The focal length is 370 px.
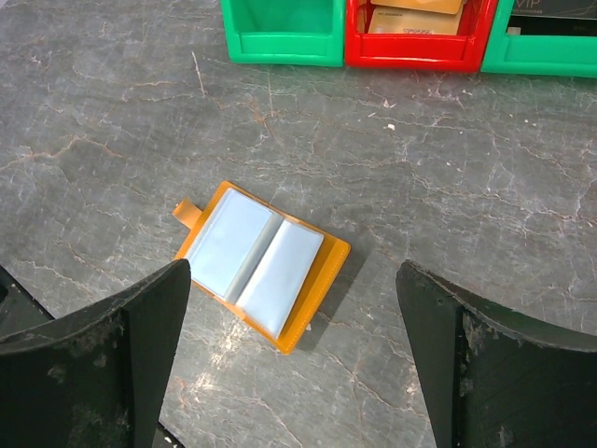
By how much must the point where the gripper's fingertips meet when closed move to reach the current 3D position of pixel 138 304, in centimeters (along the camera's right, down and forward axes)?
(-4.2, 0.4, -4.8)

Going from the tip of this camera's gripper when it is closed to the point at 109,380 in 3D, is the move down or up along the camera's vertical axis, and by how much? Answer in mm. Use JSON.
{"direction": "down", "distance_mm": 19}

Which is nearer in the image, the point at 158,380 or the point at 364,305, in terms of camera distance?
the point at 158,380

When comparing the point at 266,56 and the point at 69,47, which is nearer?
the point at 266,56

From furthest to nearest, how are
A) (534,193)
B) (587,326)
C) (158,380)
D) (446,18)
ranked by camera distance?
(446,18) > (534,193) > (587,326) > (158,380)

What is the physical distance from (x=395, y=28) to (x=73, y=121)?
1.288ft

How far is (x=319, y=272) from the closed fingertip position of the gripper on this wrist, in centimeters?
15.4

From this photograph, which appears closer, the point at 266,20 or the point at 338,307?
the point at 338,307

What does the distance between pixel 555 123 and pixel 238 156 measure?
0.296 metres

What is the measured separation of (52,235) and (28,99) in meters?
0.203

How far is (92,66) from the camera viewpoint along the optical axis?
1.526ft

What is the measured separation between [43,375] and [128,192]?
14.79 inches

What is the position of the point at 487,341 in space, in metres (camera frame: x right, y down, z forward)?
(0.042, 0.026, 0.081)

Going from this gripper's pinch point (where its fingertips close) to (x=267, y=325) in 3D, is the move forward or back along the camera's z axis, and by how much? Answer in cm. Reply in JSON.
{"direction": "forward", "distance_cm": 15.4}

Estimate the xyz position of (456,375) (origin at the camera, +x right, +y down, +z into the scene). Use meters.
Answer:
(0.042, 0.040, 0.096)

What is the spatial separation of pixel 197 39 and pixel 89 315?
1.403 feet

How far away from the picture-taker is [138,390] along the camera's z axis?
101mm

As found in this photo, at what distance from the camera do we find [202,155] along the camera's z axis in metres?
0.393

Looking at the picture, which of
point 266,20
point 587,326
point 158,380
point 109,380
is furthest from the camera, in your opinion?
point 266,20

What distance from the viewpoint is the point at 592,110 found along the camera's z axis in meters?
0.313

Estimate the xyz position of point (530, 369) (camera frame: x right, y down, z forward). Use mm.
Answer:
(43, 26, 66)

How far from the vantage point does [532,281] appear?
0.959ft

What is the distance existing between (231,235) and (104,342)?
0.264 meters

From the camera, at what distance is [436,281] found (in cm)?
11.6

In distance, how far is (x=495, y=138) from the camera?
0.326 meters

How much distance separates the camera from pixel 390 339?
307 millimetres

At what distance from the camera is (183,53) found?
0.435 m
